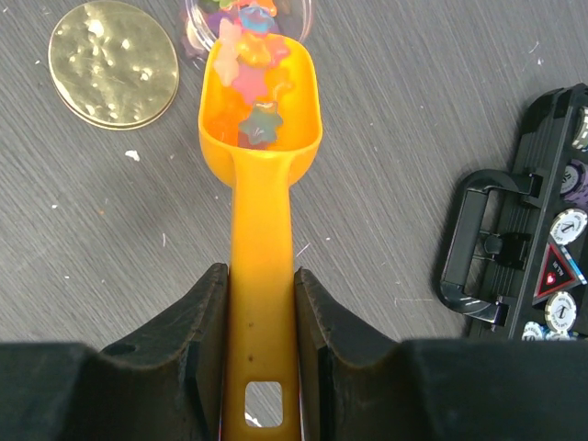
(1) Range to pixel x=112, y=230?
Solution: Roughly 276 millimeters
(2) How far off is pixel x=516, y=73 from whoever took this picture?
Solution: Roughly 421 millimeters
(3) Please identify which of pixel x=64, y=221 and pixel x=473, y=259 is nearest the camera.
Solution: Pixel x=64, y=221
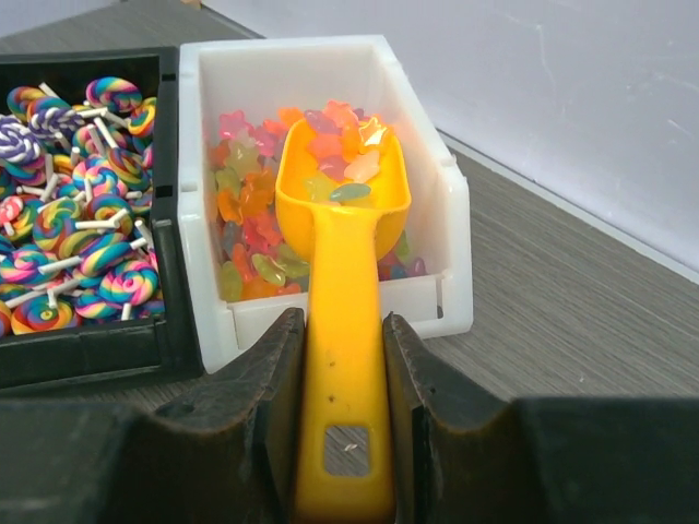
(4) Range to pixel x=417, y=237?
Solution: Roughly 239 millimeters
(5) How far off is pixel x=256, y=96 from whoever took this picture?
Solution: Roughly 284 millimeters
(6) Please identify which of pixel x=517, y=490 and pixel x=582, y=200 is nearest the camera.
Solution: Pixel x=517, y=490
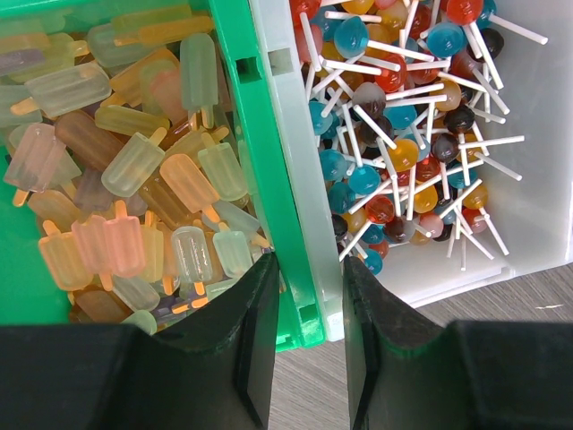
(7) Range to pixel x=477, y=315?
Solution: Roughly 268 millimeters
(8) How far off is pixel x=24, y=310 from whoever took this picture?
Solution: Roughly 156 millimeters
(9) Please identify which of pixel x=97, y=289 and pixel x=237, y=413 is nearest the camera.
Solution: Pixel x=237, y=413
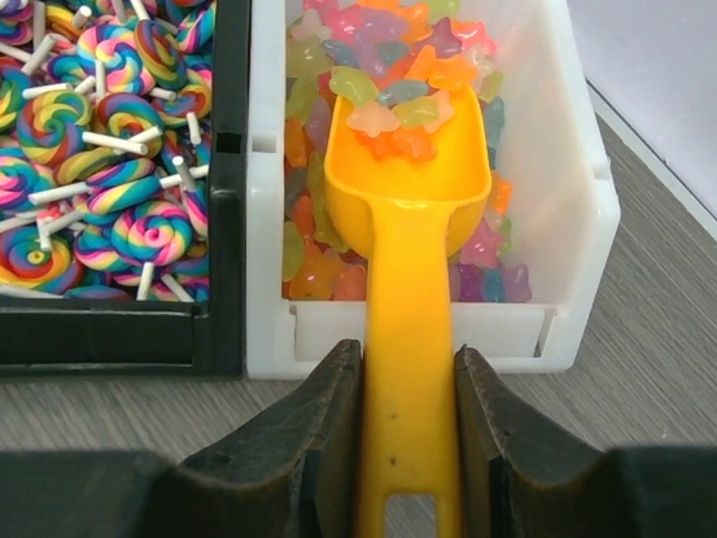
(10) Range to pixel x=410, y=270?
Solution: Roughly 148 millimeters
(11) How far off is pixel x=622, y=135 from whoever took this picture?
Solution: Roughly 306 millimeters
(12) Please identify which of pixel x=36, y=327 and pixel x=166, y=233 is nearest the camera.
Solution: Pixel x=36, y=327
